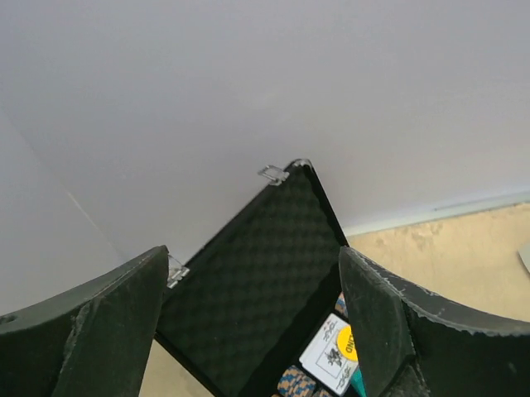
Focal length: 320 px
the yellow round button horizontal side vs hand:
right
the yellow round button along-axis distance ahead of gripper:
3.2 inches
